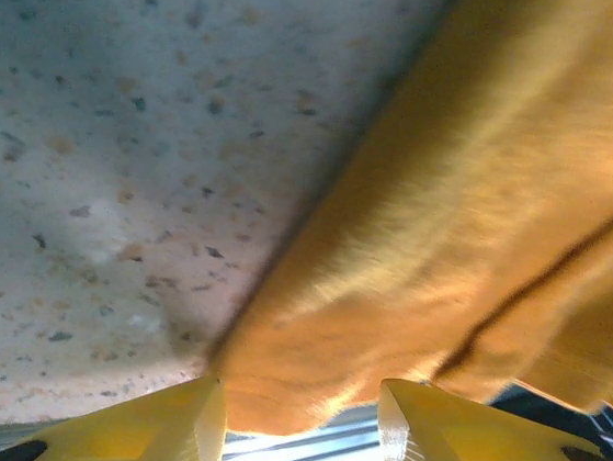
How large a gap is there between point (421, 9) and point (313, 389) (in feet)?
0.28

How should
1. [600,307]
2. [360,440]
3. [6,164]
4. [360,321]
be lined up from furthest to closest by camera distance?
1. [360,440]
2. [600,307]
3. [360,321]
4. [6,164]

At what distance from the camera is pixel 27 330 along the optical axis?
0.07 m

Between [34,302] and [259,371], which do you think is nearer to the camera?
[34,302]

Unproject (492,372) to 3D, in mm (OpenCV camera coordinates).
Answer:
(61, 47, 140)

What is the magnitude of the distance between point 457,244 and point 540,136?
0.088 ft

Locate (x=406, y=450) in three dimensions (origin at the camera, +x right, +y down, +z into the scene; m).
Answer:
(0.017, 0.038, 0.072)

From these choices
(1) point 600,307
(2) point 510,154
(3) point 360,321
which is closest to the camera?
(2) point 510,154

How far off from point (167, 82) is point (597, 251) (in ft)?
0.36

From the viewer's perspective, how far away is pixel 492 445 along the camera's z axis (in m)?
0.07

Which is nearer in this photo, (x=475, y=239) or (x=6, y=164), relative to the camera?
(x=6, y=164)

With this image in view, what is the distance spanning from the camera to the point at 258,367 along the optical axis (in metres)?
0.10

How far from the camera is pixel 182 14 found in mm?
45

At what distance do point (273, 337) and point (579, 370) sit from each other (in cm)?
13.5

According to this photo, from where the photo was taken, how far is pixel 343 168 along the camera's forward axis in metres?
0.07

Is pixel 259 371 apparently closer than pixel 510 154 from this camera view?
No

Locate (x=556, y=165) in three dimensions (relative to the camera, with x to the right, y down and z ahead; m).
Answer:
(0.047, -0.012, 0.082)

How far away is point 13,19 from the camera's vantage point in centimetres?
4.0

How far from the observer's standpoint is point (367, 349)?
10.6 cm

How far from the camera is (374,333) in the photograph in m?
0.10

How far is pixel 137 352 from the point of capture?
89mm

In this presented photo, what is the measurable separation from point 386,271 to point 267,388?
0.145 ft
